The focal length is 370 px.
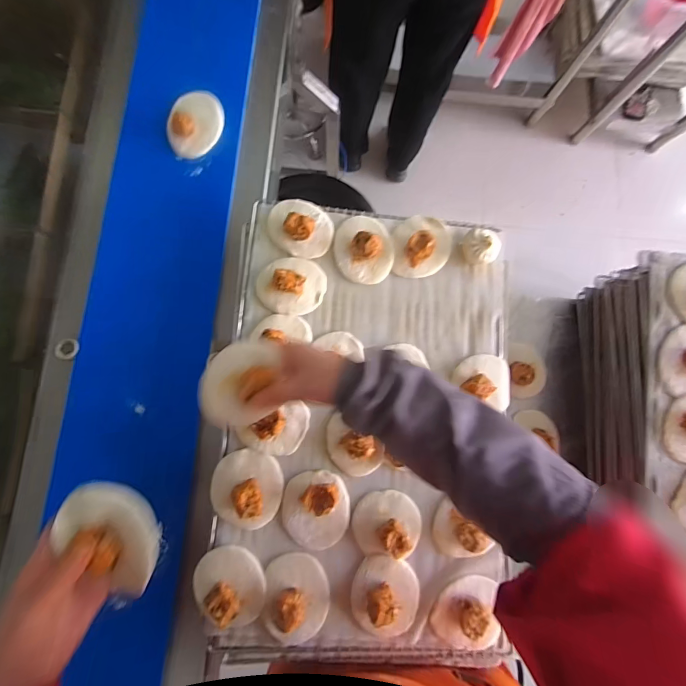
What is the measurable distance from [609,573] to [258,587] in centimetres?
39.6

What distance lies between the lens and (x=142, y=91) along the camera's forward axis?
0.626 meters

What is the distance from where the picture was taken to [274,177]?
651mm

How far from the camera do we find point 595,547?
28.0 centimetres

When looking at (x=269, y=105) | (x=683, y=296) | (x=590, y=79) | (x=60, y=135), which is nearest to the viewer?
(x=683, y=296)

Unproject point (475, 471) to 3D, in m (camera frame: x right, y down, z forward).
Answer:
(0.116, 0.113, 0.322)

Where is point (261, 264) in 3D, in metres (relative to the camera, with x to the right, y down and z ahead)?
(-0.122, -0.118, 0.551)

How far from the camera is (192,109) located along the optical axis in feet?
2.000

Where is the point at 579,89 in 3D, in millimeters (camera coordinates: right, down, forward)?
(1019, -1092, 1587)

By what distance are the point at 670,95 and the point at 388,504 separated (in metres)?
2.268

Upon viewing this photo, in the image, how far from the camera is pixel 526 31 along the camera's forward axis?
112.6 cm

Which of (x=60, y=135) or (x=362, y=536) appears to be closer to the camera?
(x=362, y=536)

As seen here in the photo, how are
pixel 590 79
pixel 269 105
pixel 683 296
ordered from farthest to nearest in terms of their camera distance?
pixel 590 79 > pixel 269 105 > pixel 683 296

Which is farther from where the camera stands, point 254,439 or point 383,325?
point 383,325

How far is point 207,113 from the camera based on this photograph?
615mm

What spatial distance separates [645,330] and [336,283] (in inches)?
18.77

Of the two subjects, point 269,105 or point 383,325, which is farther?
point 269,105

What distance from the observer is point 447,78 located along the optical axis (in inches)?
42.89

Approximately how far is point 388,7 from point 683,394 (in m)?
1.004

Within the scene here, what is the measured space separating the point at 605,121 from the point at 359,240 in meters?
1.658

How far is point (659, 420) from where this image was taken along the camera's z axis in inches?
20.49

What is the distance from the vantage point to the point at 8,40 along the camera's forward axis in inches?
44.33

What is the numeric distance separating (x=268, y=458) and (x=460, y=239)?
435 mm
